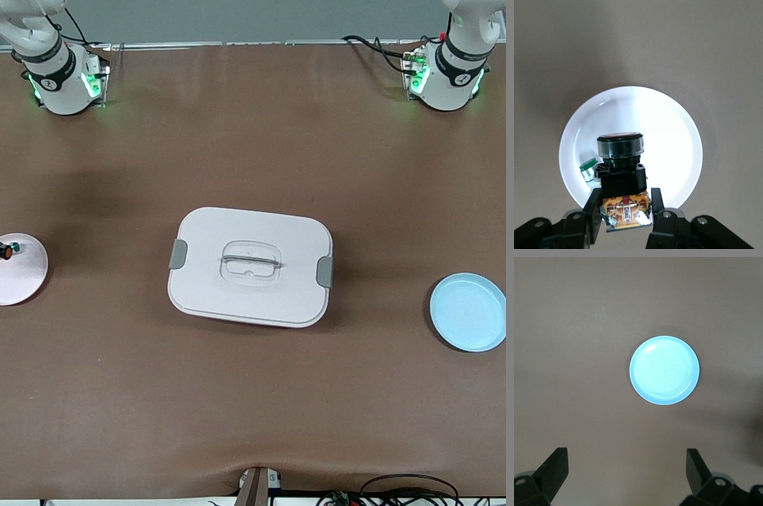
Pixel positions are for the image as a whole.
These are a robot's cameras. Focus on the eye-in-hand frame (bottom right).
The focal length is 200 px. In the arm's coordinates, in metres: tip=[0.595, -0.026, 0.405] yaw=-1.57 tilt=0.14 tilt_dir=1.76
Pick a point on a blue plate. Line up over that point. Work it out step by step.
Blue plate: pixel (664, 370)
Going straight down, the gripper lands at: (655, 389)
Offset right in the picture: about 0.023 m
Offset up in the picture: about 0.053 m
Picture right, in the arm's axes = (cos(yaw), sin(yaw)) = (cos(-1.57), sin(-1.57)) = (0.001, -1.000)
Picture up, in the arm's axes = (-sin(yaw), cos(yaw)) = (1.000, 0.001)
Move = offset right * picture right + offset up * picture up = 0.023 * (0.001, -1.000) + 0.053 * (1.000, 0.001) = (0.053, -0.023) m
Goal = tip + move = (0.595, -0.026) + (0.053, -0.023) = (0.648, -0.049) m
Distance to move = sqrt(0.053^2 + (-0.023)^2) = 0.058 m
Lined up before moving (within 0.02 m)? 0.058 >= 0.02, so no
